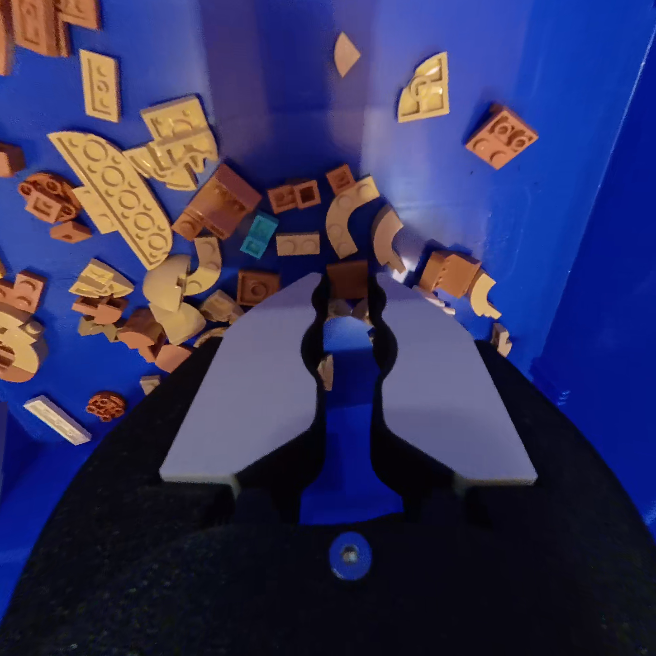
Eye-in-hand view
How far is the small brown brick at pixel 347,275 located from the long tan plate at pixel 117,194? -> Approx. 3.2 in
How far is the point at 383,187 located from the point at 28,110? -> Approx. 4.3 in
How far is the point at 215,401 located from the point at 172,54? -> Approx. 3.8 in
